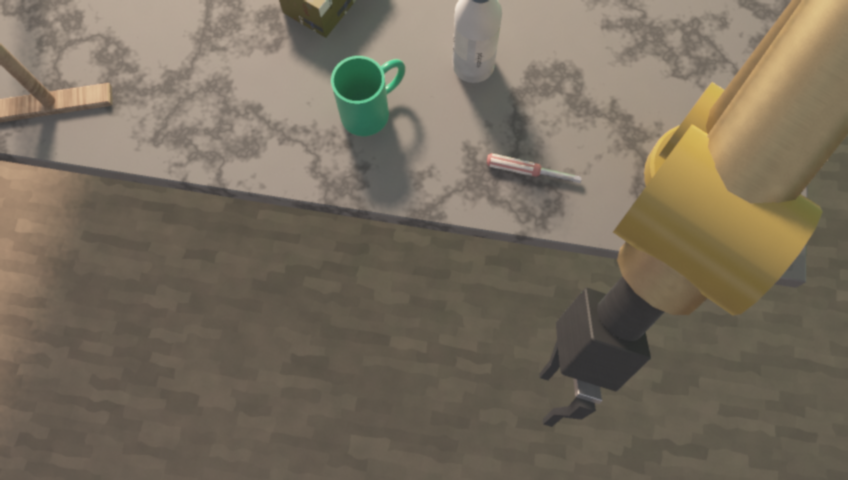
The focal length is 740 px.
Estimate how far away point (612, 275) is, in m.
1.76
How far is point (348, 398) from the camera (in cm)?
167.6
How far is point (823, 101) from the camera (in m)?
0.48
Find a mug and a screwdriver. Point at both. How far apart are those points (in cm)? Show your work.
Mug: pixel (361, 86), depth ≈ 97.3 cm
Screwdriver: pixel (527, 168), depth ≈ 94.0 cm
Difference in the image plane ≈ 24.0 cm
Depth difference = 97.3 − 94.0 = 3.3 cm
Distance = √(difference in the image plane² + depth difference²) = √(24.0² + 3.3²) = 24.2 cm
